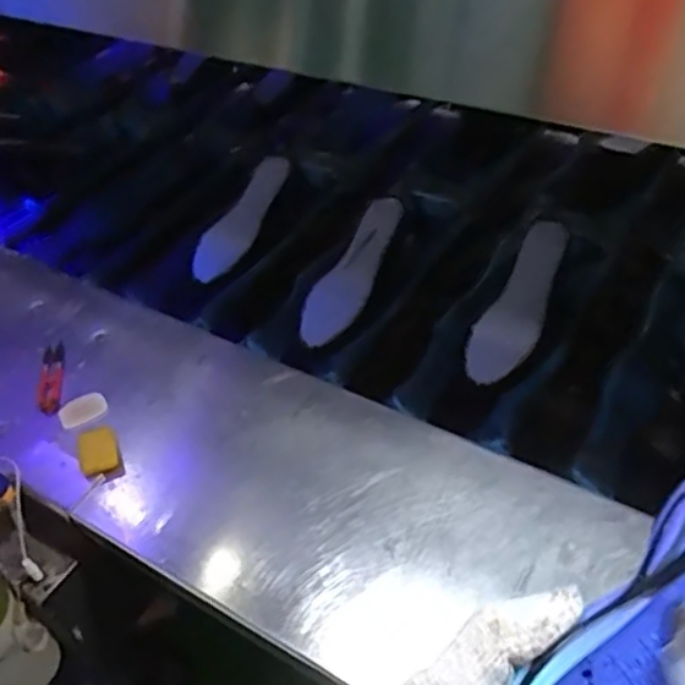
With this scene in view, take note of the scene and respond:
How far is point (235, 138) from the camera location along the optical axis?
1222 mm

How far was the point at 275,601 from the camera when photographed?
0.579 metres

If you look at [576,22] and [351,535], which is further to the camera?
[576,22]

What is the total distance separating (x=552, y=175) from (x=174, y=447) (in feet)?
2.014

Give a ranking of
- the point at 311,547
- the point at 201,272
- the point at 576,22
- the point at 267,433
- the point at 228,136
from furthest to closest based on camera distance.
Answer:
the point at 228,136 → the point at 201,272 → the point at 576,22 → the point at 267,433 → the point at 311,547

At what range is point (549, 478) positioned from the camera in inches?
25.09

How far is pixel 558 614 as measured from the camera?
11.24 inches

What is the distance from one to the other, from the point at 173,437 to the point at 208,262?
305mm

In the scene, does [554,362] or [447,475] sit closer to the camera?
[447,475]

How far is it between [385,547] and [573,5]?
1.930 feet

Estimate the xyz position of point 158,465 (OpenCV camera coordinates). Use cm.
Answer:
(-17.7, 11.8, 69.5)

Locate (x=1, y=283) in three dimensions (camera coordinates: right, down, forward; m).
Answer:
(-0.429, -0.075, 0.911)

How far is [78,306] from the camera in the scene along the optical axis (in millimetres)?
862

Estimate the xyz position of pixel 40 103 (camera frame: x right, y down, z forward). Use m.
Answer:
(-0.576, -0.457, 1.383)

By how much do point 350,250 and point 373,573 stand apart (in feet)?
1.353

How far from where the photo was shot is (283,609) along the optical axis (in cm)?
57.2

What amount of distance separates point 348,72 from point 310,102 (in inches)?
31.33

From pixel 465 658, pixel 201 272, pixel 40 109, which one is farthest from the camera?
pixel 40 109

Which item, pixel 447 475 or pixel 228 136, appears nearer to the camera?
pixel 447 475

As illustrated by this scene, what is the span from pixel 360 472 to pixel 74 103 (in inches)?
41.08

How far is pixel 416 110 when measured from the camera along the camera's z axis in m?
1.267

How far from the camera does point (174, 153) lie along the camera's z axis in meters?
1.217

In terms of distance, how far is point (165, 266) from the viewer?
0.952 meters
